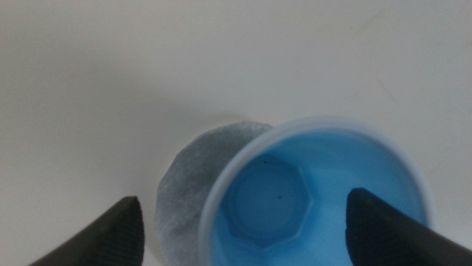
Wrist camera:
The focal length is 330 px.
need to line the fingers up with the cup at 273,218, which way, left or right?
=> right
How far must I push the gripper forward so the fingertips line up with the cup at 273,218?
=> 5.7cm
